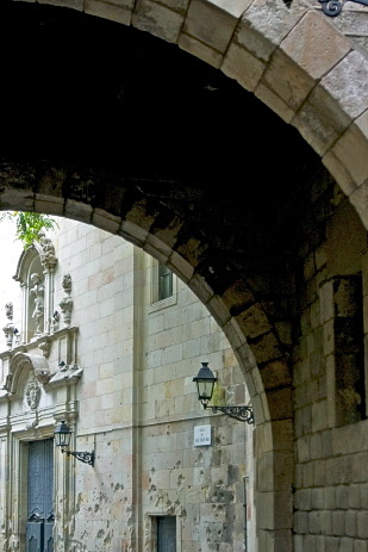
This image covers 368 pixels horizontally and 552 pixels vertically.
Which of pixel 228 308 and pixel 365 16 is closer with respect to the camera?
pixel 365 16

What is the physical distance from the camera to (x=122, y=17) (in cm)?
410

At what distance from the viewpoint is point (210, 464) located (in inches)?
486

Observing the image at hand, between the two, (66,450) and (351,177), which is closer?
(351,177)

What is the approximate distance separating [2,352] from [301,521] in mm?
13980

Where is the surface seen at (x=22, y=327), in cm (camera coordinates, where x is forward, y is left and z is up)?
(1874, 314, -100)

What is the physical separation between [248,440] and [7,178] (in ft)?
19.3

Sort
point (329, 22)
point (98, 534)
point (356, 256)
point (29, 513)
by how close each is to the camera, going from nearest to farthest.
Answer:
point (329, 22), point (356, 256), point (98, 534), point (29, 513)

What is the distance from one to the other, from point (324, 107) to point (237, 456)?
28.2 feet

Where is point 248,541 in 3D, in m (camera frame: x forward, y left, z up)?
(11.22, -0.76, -3.14)

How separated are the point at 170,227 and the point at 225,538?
652 centimetres

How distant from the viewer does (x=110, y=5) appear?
13.2 ft

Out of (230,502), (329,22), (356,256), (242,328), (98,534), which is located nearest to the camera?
(329,22)

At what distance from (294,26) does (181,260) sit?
2754mm

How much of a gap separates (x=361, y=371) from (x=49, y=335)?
40.0 feet

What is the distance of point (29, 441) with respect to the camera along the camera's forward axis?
17951mm

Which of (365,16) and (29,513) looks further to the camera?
(29,513)

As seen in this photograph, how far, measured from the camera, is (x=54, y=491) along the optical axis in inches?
639

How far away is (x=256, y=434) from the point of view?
6.21 m

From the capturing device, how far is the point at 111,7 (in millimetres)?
4049

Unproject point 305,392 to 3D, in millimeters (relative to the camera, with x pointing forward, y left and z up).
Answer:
(5588, -705, -678)

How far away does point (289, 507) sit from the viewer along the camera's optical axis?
571 cm

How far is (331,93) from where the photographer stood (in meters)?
3.73
